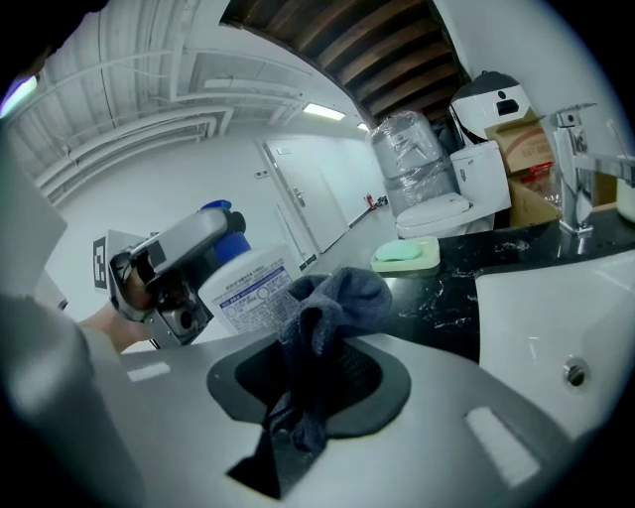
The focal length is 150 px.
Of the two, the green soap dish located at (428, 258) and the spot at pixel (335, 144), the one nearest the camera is the green soap dish located at (428, 258).
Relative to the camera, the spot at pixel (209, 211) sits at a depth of 0.103 m.
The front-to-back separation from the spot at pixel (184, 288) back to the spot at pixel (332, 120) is 2.865 m.
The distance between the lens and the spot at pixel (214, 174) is 1.502 m.
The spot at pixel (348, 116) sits 3.028 m from the camera.
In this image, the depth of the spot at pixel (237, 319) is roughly 0.111 m.
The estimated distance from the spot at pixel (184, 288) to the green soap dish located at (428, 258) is 0.337 m.
